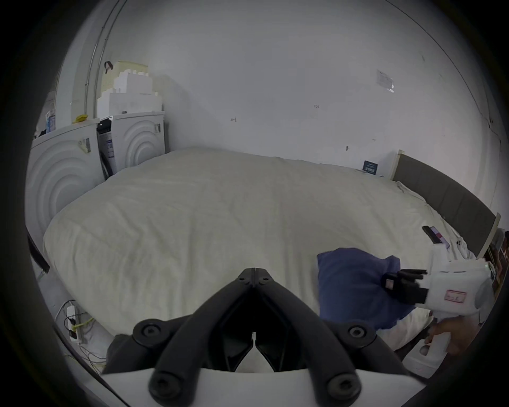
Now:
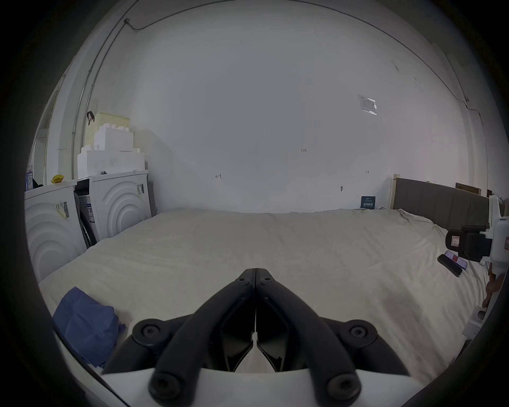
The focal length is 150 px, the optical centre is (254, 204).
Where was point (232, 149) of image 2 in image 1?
[249, 96]
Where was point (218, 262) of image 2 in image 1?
[234, 180]
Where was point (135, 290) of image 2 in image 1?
[161, 197]
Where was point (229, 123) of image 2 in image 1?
[249, 73]
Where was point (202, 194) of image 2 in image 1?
[217, 135]
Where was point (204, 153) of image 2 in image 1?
[222, 97]
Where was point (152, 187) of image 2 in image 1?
[168, 128]
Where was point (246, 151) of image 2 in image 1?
[263, 99]
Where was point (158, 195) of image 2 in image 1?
[173, 136]
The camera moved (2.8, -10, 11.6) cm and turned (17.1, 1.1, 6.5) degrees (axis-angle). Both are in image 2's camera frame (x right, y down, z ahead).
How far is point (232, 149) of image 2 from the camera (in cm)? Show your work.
Same point in image 1: (249, 96)
Lens distortion: too large to triangulate
Depth by eye ≈ 106.4 cm
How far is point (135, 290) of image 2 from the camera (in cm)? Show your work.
Same point in image 1: (161, 197)
Lens distortion: too large to triangulate
Depth by eye ≈ 28.2 cm
